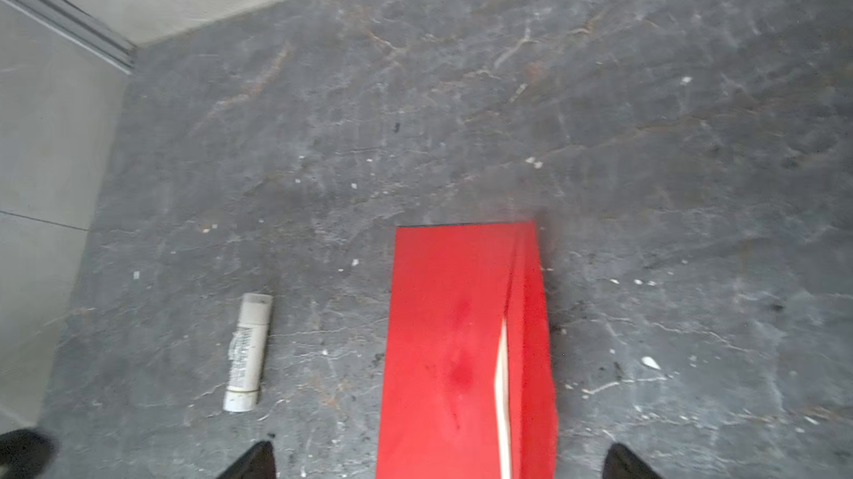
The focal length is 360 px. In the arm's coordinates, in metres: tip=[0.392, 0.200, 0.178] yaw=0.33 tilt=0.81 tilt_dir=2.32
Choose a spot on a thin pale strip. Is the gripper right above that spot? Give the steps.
Thin pale strip: pixel (502, 415)
Where the gripper would land: (533, 394)
Gap right in the picture ≈ -0.023 m
Gap up in the picture ≈ -0.013 m
Picture right, in the arm's axes = (cos(yaw), sin(yaw)) = (cos(0.33), sin(0.33)) = (0.946, 0.324)
Picture up, in the arm's axes = (-sin(yaw), cos(yaw)) = (-0.324, 0.946)
Move = gap right * picture right + gap up * picture up = -0.023 * (0.946, 0.324) + (-0.013) * (-0.324, 0.946) = (-0.018, -0.020) m
New position = tip + move = (0.392, 0.200) + (-0.018, -0.020) = (0.374, 0.180) m
Distance to move = sqrt((-0.018)^2 + (-0.020)^2) = 0.027 m
Lined up (within 0.02 m)? 0.027 >= 0.02, so no
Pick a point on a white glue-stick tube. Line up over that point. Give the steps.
White glue-stick tube: pixel (248, 351)
Where the gripper would land: (533, 394)
Gap right in the picture ≈ -0.248 m
Gap up in the picture ≈ 0.028 m
Picture right, in the arm's axes = (cos(yaw), sin(yaw)) = (cos(0.33), sin(0.33)) = (0.946, 0.324)
Picture up, in the arm's axes = (-sin(yaw), cos(yaw)) = (-0.324, 0.946)
Move = gap right * picture right + gap up * picture up = -0.248 * (0.946, 0.324) + 0.028 * (-0.324, 0.946) = (-0.244, -0.054) m
New position = tip + move = (0.392, 0.200) + (-0.244, -0.054) = (0.148, 0.146) m
Distance to move = sqrt((-0.244)^2 + (-0.054)^2) = 0.250 m
Lined up before the move (within 0.02 m)? 0.250 >= 0.02, so no
